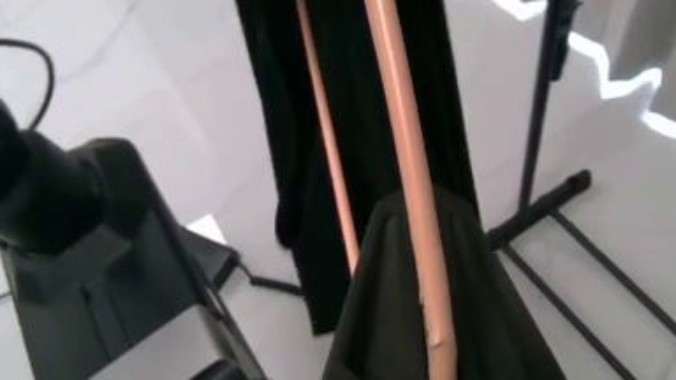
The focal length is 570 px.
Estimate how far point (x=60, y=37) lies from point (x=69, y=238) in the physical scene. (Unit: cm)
170.3 centimeters
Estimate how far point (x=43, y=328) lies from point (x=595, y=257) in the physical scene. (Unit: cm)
108.2 centimeters
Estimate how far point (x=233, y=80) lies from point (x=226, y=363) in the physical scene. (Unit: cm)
133.1 centimeters
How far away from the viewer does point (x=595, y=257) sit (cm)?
119.2 centimeters
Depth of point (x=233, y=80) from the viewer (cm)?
164.4 centimeters
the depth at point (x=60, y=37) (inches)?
76.2 inches
